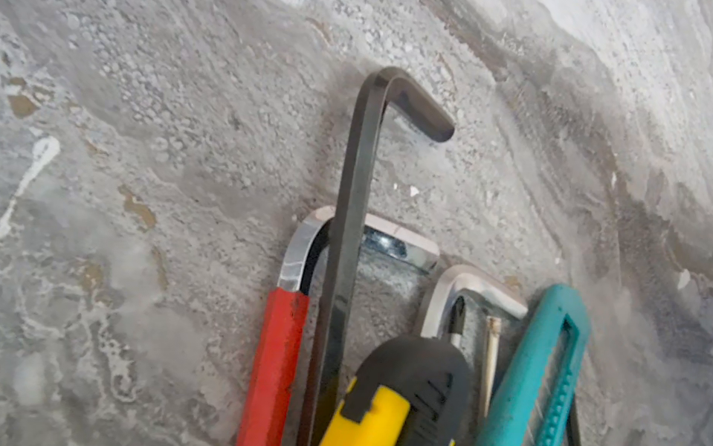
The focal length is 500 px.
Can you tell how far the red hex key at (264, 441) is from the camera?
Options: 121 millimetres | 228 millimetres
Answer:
121 millimetres
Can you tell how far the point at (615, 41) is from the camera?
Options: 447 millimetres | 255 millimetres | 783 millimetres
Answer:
255 millimetres
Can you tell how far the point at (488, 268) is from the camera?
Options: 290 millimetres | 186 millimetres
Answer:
186 millimetres
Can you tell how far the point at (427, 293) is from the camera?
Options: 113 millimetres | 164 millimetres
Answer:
164 millimetres
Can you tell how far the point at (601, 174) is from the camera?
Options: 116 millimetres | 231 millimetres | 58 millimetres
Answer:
231 millimetres
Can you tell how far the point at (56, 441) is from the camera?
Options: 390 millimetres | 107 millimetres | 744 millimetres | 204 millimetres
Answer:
107 millimetres
